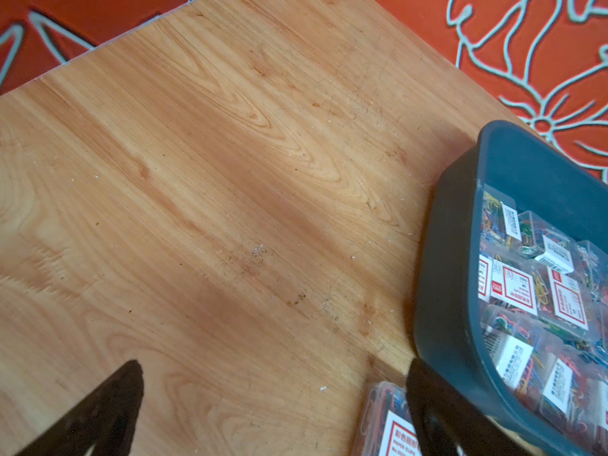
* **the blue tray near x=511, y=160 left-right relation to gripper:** right
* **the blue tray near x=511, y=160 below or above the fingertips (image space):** above
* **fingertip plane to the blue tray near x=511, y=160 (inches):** 8
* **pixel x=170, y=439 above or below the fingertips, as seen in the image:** below
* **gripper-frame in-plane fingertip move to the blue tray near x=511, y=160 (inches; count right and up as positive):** 10, 1
